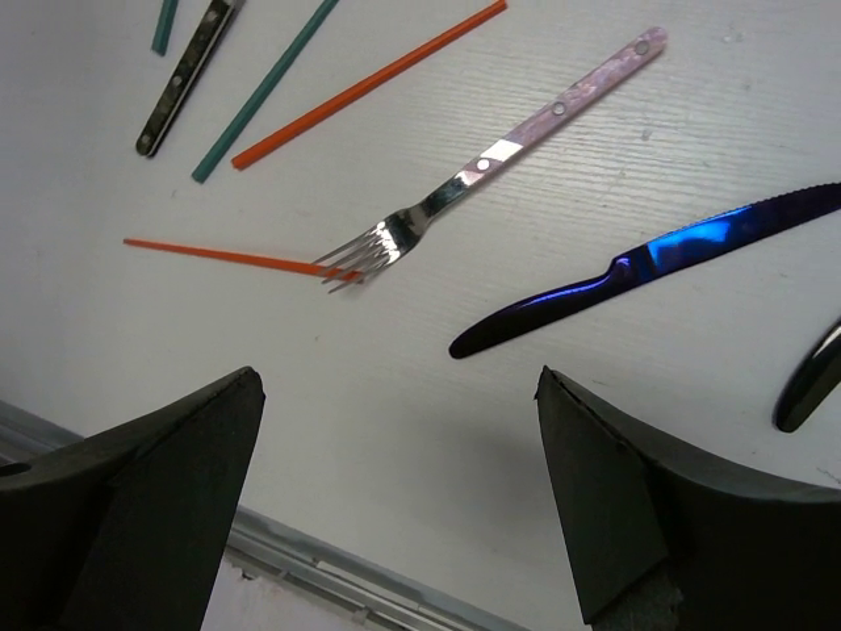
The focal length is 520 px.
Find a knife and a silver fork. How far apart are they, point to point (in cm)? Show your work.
Knife: at (743, 226), depth ≈ 24.3 cm
Silver fork: at (381, 246), depth ≈ 30.4 cm
Difference in the image plane ≈ 17.6 cm
Depth difference = 30.4 − 24.3 = 6.1 cm
Straight-line distance = √(difference in the image plane² + depth difference²) = √(17.6² + 6.1²) = 18.6 cm
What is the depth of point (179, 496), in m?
0.10
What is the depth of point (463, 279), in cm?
29.2
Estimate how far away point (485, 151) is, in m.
0.27
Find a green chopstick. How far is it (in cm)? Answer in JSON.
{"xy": [231, 132], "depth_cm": 32.5}
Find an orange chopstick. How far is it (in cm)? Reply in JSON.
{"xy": [355, 92], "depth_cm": 29.6}
